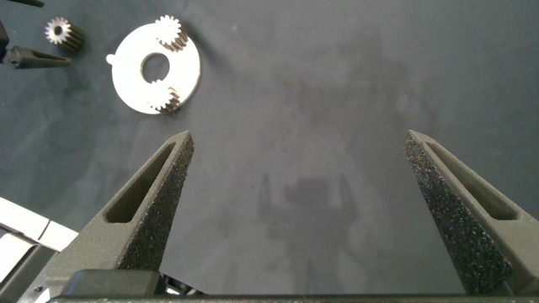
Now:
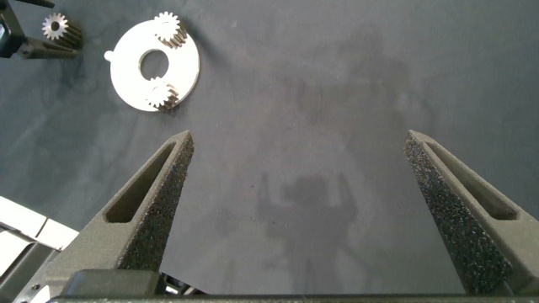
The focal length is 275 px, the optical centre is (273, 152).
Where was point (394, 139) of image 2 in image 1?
[394, 140]
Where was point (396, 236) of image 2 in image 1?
[397, 236]
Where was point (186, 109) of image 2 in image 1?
[187, 112]
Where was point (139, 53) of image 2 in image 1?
[141, 56]
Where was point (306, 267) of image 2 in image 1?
[308, 268]
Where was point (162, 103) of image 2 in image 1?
[164, 105]
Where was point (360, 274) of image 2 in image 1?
[362, 275]
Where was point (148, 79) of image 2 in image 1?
[150, 82]
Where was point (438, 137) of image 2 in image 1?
[438, 138]
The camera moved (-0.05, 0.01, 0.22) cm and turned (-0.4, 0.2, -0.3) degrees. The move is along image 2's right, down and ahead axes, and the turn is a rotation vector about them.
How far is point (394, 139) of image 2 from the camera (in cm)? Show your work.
Same point in image 1: (394, 140)
Lens distortion: small
Without the rotation = (394, 140) rotated by (0.4, -0.2, 0.3) degrees = (393, 139)
Shift in x = 393 - 394 = -1 px, too small to triangulate
Depth ≈ 36.5 cm
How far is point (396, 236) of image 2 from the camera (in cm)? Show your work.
Same point in image 1: (397, 236)
Lens distortion: small
Without the rotation = (397, 236) rotated by (0.4, -0.2, 0.3) degrees = (395, 234)
Shift in y = 234 - 236 = -2 px, too small to triangulate
Depth ≈ 35.8 cm
